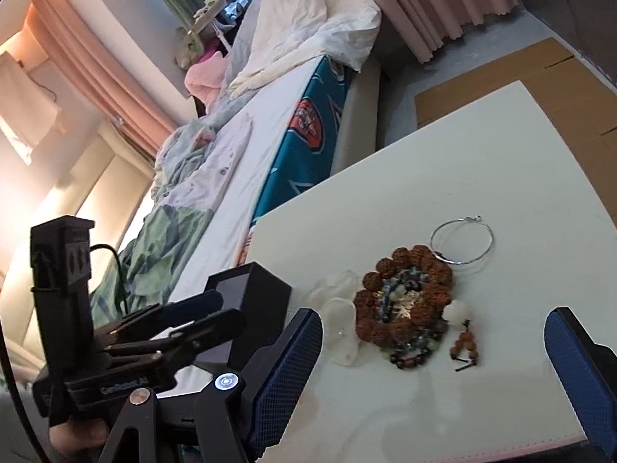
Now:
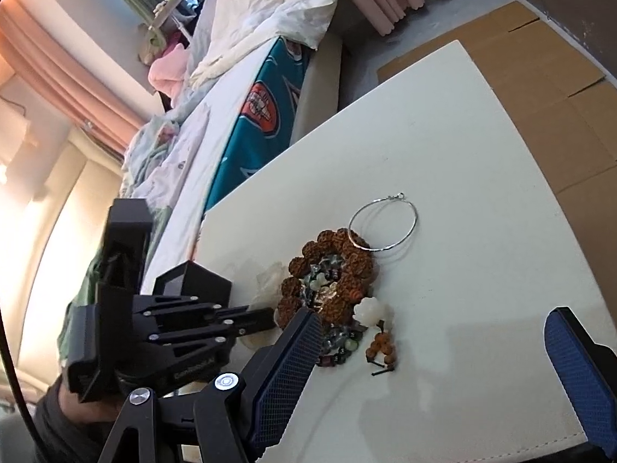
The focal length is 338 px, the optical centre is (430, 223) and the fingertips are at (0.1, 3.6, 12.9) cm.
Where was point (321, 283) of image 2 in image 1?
[401, 293]
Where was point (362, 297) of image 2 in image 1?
[450, 299]
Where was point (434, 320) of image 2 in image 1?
[514, 323]
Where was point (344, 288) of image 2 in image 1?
[431, 293]
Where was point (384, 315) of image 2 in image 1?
[469, 316]
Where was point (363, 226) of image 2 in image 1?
[440, 242]
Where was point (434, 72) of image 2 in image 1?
[500, 109]
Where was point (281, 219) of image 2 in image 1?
[349, 231]
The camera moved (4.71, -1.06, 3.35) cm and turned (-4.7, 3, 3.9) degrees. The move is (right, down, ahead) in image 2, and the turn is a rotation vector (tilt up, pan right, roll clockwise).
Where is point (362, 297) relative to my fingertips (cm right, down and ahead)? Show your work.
In image 1: (450, 299)
Lens distortion: small
Without the rotation = (450, 299) rotated by (4.7, -3, -3.9) degrees = (436, 269)
Parallax in x = 436 - 362 = 74 px
Pixels from centre = 436 - 430 = 6 px
Depth = (focal length * move right - pixels from centre * move ahead) / parallax = (338 * 4.71 - 6 * 3.35) / 74 = (1591.98 - 20.1) / 74 = 1571.88 / 74 = 21.2 cm
Right of the camera: about -4.5 cm
Down from the camera: about 4.7 cm
From the fingertips = (right, down, depth) - fingertips = (-4.5, 4.7, 21.2) - (0.1, 3.6, 12.9) = (-4.6, 1.1, 8.3) cm
If I closed now, would that point be between the fingertips? no
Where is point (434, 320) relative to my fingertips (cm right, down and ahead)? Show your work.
In image 1: (514, 323)
Lens distortion: too large to triangulate
Depth: about 19.3 cm
Right of the camera: about 0.2 cm
Down from the camera: about 5.7 cm
From the fingertips = (right, down, depth) - fingertips = (0.2, 5.7, 19.3) - (0.1, 3.6, 12.9) = (0.1, 2.1, 6.4) cm
If I closed now, would that point be between the fingertips? no
